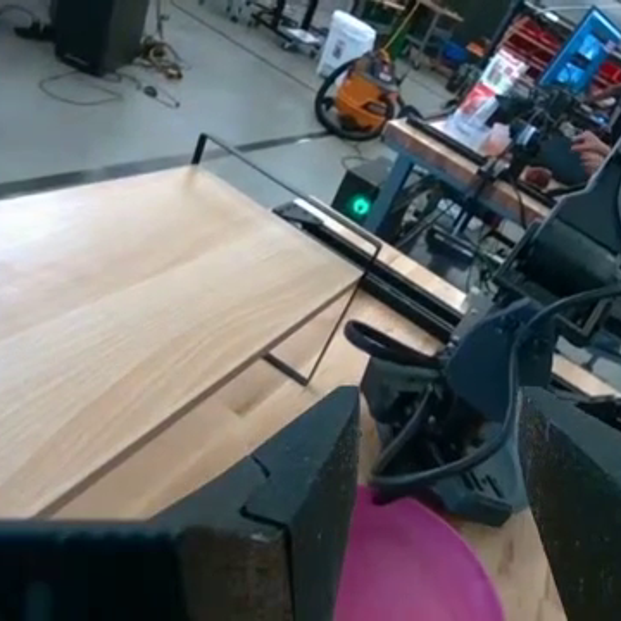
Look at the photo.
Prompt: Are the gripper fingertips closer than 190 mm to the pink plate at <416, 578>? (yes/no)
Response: no

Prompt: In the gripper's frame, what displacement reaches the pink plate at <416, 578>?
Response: right: 7 mm, down: 312 mm, forward: 267 mm

